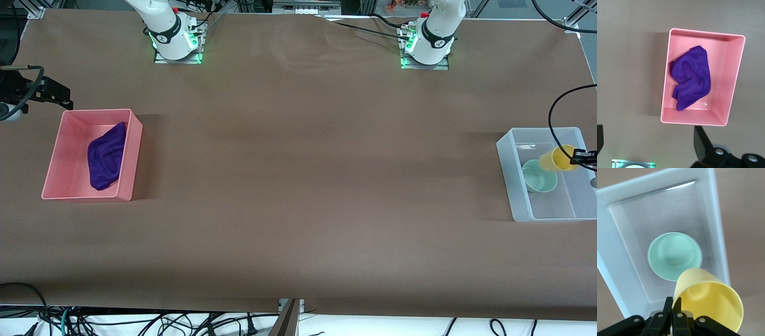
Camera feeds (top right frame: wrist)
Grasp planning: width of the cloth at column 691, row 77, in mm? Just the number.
137
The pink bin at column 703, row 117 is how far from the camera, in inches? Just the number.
22.8
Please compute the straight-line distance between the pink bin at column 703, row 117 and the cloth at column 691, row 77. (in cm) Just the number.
16.1
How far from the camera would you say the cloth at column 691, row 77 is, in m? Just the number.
0.565
